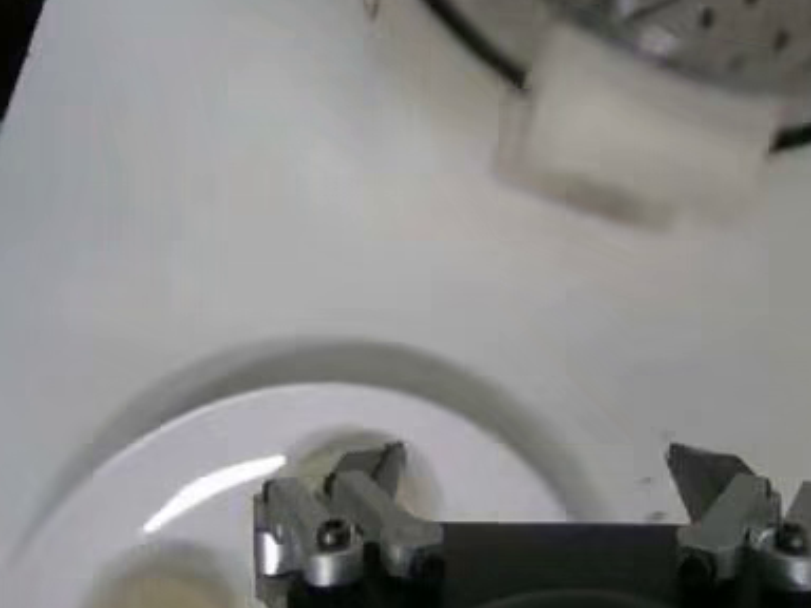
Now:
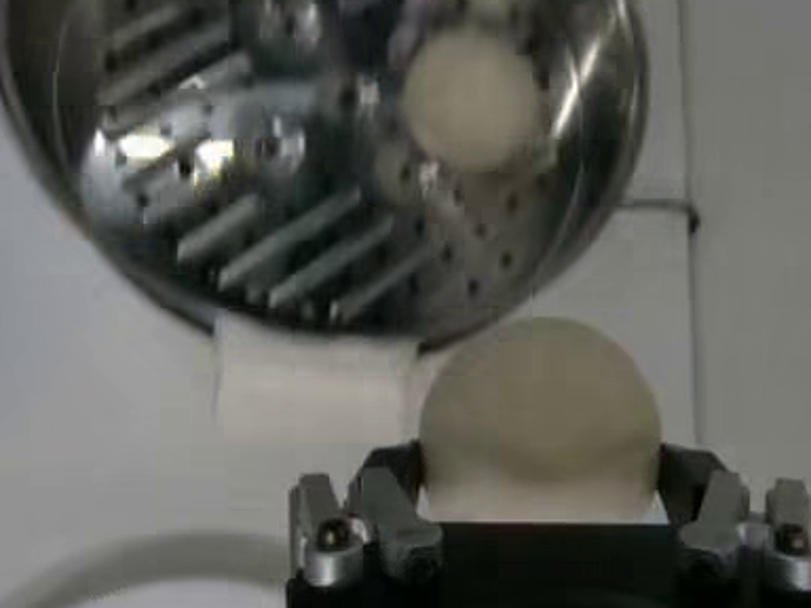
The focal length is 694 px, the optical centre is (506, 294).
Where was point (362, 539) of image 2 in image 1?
on the gripper
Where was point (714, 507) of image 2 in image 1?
on the gripper
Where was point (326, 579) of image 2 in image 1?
on the gripper
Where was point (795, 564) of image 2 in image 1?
on the gripper
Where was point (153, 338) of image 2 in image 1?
[397, 66]
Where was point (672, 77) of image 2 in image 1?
out of view
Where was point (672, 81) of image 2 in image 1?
out of view
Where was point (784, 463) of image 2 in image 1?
out of view
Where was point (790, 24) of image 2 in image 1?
out of view
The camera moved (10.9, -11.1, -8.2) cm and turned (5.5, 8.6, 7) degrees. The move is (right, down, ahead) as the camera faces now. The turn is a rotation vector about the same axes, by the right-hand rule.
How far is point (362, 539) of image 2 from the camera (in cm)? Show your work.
Match in image 1: it moves with the camera, so can't triangulate
Depth ≈ 15.3 cm
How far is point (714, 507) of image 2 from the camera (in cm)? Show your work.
Match in image 1: it moves with the camera, so can't triangulate
Depth ≈ 16.9 cm
